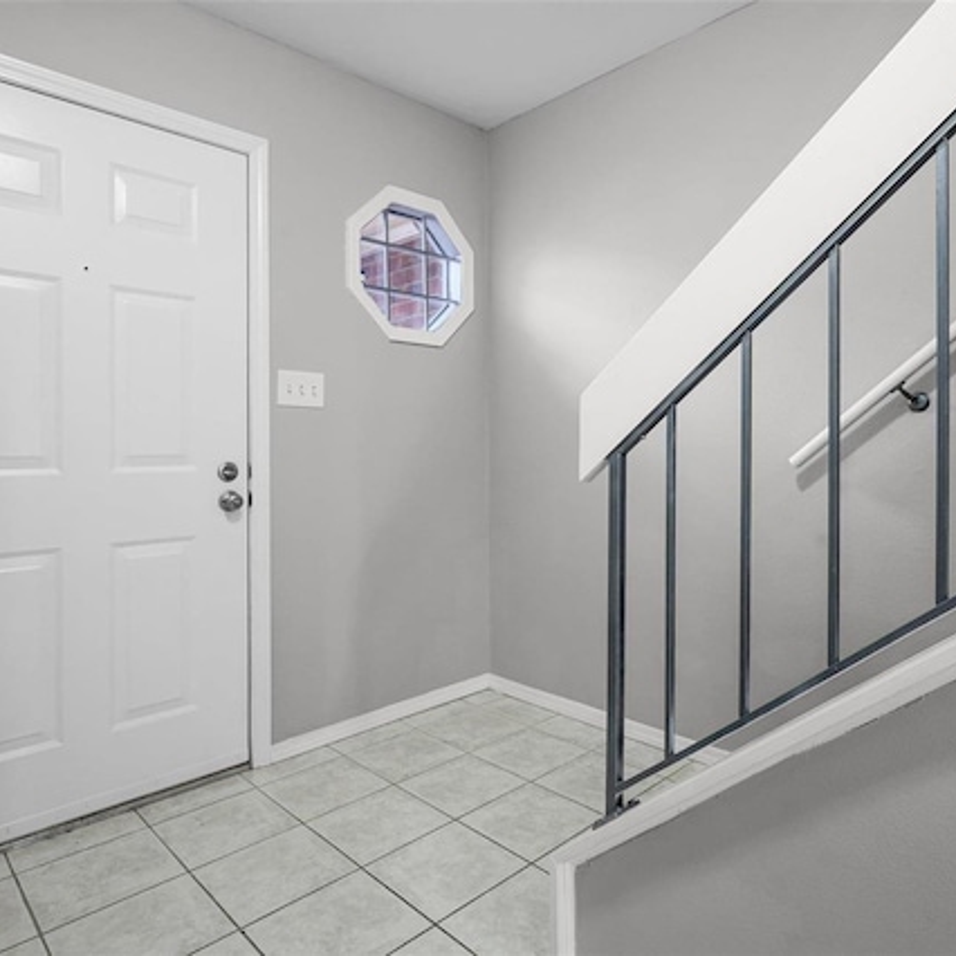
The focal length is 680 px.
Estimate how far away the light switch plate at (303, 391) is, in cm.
240.8
